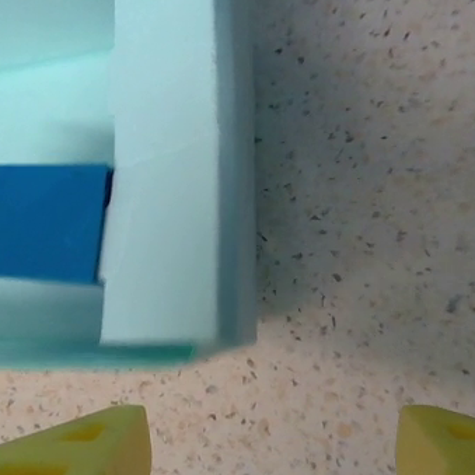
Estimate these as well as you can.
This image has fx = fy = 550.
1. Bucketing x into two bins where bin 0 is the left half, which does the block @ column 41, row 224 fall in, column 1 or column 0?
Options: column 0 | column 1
column 0
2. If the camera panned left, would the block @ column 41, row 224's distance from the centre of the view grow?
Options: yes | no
no
